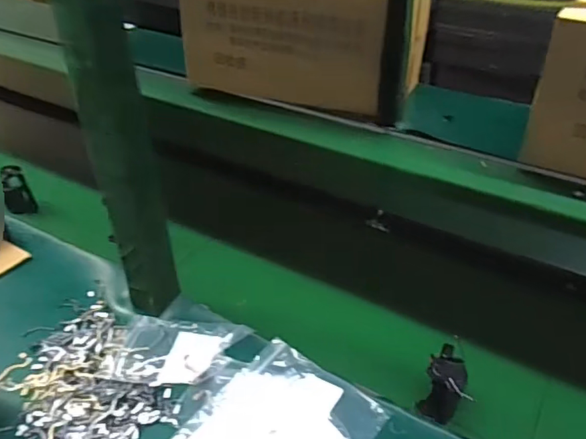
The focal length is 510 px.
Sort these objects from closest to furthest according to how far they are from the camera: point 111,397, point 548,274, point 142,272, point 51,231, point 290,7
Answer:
point 111,397 < point 142,272 < point 548,274 < point 51,231 < point 290,7

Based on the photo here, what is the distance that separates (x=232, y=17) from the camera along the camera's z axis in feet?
3.82

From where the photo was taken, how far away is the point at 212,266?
2.460 feet

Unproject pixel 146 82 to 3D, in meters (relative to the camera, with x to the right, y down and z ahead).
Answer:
(-0.331, -0.311, 1.223)

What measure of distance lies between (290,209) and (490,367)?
15.62 inches

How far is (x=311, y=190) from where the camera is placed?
0.83 meters

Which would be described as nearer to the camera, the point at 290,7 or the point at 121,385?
the point at 121,385

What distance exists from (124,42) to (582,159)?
79.4 cm

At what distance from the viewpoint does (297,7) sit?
3.634 ft

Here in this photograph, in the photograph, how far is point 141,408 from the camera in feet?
1.70

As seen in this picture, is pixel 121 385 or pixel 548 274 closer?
pixel 121 385

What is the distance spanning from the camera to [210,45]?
1.21 metres

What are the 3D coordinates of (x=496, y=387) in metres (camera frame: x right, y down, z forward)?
(0.228, 0.188, 0.542)

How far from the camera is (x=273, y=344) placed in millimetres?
567

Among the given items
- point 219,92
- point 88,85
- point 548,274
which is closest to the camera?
point 88,85

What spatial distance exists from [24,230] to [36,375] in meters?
0.29

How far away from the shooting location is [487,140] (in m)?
1.08

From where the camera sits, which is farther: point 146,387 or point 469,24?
point 469,24

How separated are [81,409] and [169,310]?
0.15m

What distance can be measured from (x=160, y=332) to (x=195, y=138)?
69.5 centimetres

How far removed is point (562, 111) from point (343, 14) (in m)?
0.48

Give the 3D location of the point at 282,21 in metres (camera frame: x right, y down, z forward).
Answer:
(-0.018, -0.427, 1.134)

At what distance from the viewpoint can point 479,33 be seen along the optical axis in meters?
1.32
